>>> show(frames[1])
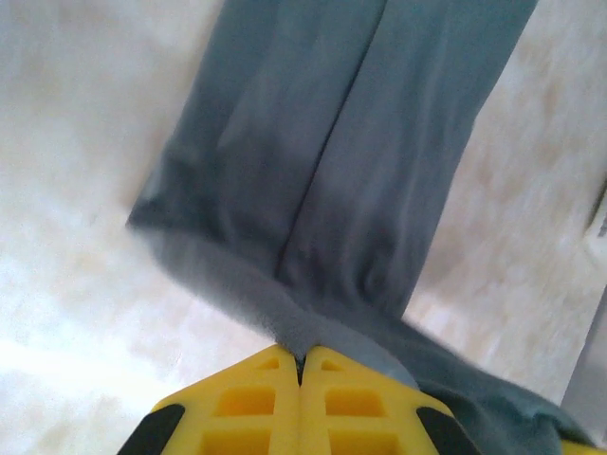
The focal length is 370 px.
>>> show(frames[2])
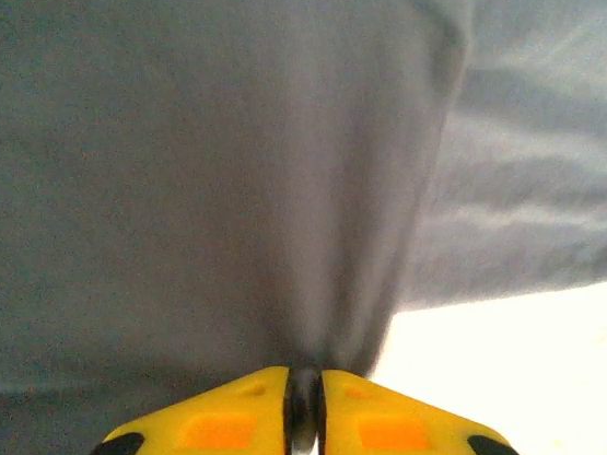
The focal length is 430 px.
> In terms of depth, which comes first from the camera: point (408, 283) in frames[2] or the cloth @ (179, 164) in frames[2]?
the cloth @ (179, 164) in frames[2]
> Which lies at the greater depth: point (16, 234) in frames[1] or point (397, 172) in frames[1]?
point (397, 172) in frames[1]
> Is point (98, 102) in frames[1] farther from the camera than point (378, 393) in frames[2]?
yes
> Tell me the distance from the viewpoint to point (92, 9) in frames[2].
~84 millimeters
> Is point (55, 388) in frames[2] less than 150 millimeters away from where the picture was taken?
yes
